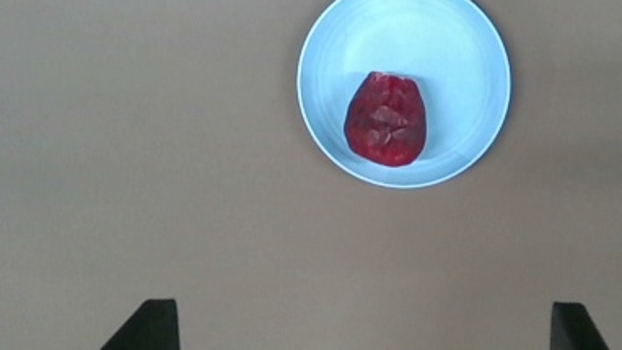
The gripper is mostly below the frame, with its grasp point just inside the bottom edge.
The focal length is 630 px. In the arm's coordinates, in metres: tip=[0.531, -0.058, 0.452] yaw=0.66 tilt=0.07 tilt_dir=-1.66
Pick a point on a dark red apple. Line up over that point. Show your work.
Dark red apple: at (386, 126)
Where the gripper would land: (412, 110)
Offset right in the image ≈ -0.023 m
Offset up in the image ≈ -0.012 m
Image right, in the arm's axes = (cos(yaw), sin(yaw)) = (cos(0.66), sin(0.66)) = (0.790, 0.613)
Image up, in the arm's axes = (-sin(yaw), cos(yaw)) = (-0.613, 0.790)
Move = offset right · image right + offset up · image up = -0.023 · (0.790, 0.613) + (-0.012) · (-0.613, 0.790) = (-0.011, -0.024) m
Target = tip + move = (0.531, -0.058) + (-0.011, -0.024) = (0.520, -0.082) m
Length of the move = √((-0.011)² + (-0.024)²) = 0.026 m
Already lined up (within 0.02 m)? 0.026 ≥ 0.02, so no
